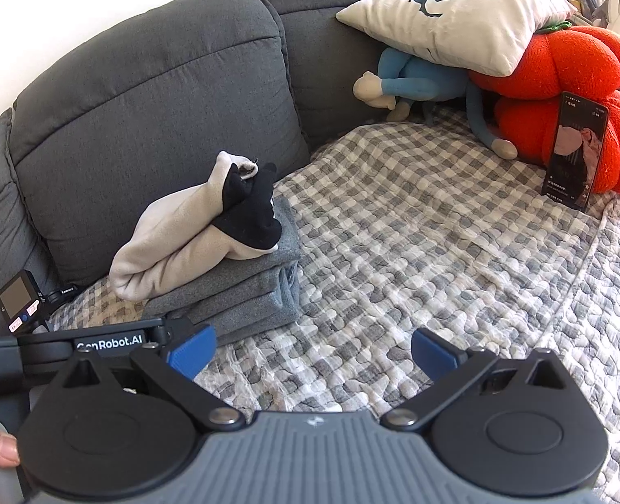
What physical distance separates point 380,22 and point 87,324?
73.8 cm

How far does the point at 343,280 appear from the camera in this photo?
0.34 meters

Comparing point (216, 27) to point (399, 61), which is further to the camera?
point (399, 61)

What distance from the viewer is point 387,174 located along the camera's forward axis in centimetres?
43.9

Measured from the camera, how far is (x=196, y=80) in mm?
442

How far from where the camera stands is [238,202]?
272mm

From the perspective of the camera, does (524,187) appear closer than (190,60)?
Yes

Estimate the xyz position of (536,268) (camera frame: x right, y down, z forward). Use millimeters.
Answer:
(248, 18, 264)

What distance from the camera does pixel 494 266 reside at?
28.3cm

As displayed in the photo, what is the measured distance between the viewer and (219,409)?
0.06 m

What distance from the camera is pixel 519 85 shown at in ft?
1.07

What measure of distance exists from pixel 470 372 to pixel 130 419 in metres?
0.08

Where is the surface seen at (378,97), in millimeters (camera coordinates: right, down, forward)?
(125, -284, 495)

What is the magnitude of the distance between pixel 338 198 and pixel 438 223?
0.16 m

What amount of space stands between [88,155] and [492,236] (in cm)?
62.1

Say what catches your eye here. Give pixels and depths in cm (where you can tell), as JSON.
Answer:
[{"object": "phone", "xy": [574, 152]}, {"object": "red plush toy", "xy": [554, 66]}, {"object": "checked cover", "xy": [432, 249], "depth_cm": 33.3}]

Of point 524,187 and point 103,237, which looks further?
point 103,237

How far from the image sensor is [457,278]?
0.29 m
